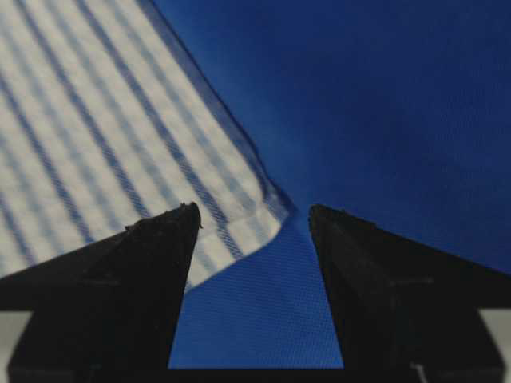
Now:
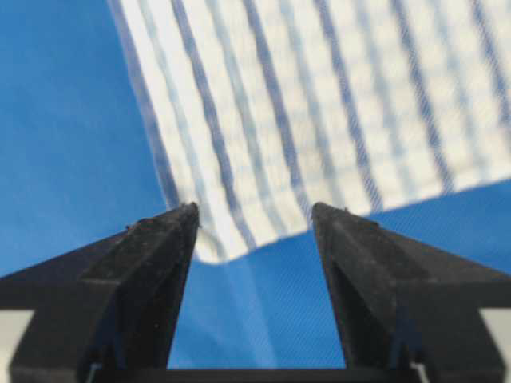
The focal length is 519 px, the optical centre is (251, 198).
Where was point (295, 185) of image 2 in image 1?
out of view
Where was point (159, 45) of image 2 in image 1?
out of view
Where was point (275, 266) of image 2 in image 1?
out of view
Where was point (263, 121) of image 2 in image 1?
out of view
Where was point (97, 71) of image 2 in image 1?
out of view
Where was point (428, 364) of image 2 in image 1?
on the gripper
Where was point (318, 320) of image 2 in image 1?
out of view
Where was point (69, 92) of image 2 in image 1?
out of view
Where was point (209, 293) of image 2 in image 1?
out of view
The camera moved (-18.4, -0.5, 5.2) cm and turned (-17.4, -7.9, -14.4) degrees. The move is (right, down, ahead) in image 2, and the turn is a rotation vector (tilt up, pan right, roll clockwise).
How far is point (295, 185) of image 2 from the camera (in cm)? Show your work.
Match in image 1: out of view, so can't triangulate
Depth ≈ 20.8 cm
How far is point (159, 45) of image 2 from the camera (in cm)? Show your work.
Match in image 1: out of view, so can't triangulate
Depth ≈ 21.2 cm
